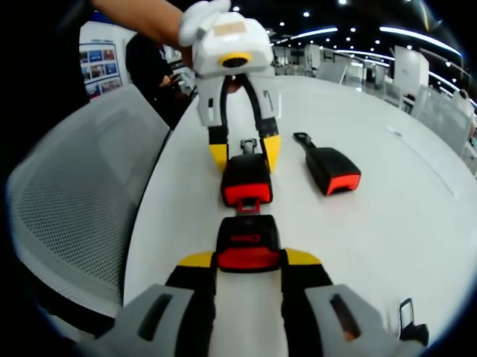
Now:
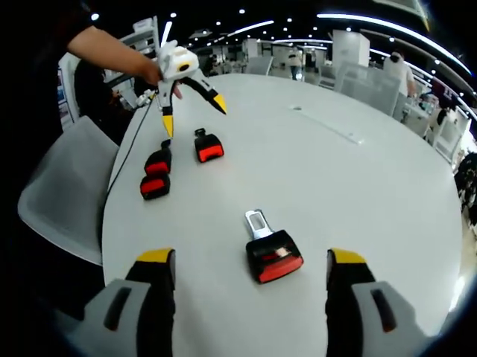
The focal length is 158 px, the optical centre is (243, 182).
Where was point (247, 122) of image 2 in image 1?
[358, 139]
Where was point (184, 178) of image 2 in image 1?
[298, 220]
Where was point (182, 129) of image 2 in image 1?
hidden
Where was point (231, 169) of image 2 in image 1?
[369, 219]
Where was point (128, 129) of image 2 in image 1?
[186, 113]
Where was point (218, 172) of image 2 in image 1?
[353, 220]
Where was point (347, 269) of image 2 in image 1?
on the gripper
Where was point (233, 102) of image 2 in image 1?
[325, 106]
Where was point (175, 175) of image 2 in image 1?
[279, 210]
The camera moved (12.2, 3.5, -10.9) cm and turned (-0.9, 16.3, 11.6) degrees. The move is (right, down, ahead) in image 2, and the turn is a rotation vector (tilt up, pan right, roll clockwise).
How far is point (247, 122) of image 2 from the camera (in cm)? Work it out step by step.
In image 1: (358, 139)
Lens distortion: too large to triangulate
Depth ≈ 40.7 cm
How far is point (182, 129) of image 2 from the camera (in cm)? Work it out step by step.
In image 1: hidden, so can't triangulate
Depth ≈ 41.9 cm
